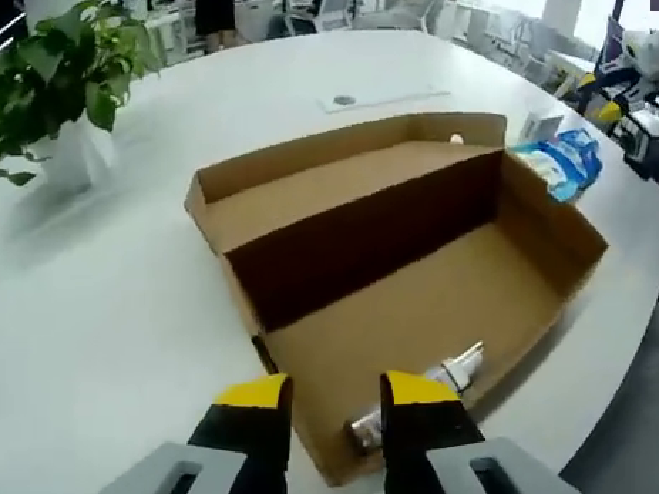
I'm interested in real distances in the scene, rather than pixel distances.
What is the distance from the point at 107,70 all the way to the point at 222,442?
484mm

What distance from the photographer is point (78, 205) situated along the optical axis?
350mm

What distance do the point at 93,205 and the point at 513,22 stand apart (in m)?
5.035

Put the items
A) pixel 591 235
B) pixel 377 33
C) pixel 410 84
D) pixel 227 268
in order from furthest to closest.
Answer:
1. pixel 377 33
2. pixel 410 84
3. pixel 591 235
4. pixel 227 268

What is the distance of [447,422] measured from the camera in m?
0.073

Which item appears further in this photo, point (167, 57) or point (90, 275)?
point (167, 57)

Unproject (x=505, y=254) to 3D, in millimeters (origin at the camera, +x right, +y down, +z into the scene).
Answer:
(194, 8, 290)

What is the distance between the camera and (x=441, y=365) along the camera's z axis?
19.9 cm

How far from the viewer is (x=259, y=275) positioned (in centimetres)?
21.4

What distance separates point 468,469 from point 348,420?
0.168 m

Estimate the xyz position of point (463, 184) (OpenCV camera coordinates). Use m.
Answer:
(0.130, -0.061, 0.269)

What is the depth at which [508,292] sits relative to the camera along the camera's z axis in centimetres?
26.1

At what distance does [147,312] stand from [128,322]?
24 mm

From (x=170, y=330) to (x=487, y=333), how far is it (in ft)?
0.948

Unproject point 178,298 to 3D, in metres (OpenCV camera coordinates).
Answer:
(-0.146, 0.050, 0.263)

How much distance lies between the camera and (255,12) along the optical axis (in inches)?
84.56

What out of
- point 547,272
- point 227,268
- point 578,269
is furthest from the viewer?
point 547,272

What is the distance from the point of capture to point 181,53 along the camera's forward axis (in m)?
2.237

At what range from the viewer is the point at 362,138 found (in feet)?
1.201

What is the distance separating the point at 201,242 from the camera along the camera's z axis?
30.4 centimetres

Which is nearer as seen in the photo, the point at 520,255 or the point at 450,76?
the point at 520,255

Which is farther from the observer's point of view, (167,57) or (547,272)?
(167,57)

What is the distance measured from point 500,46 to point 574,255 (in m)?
4.745
